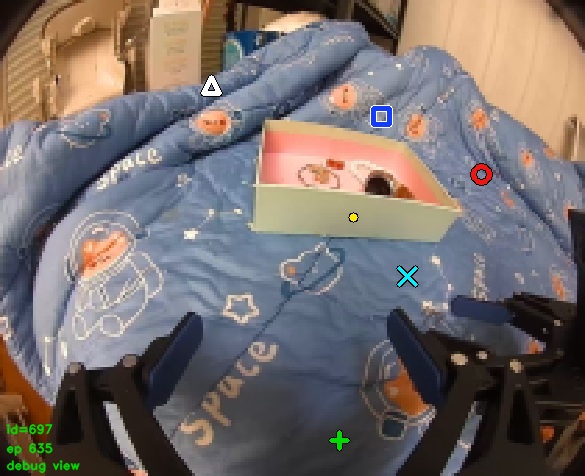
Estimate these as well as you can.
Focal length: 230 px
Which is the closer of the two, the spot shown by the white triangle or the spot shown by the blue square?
The spot shown by the white triangle.

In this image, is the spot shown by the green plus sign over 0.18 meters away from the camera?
No.

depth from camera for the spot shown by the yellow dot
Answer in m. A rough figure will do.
0.19 meters.

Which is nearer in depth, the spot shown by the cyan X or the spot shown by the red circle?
The spot shown by the cyan X.

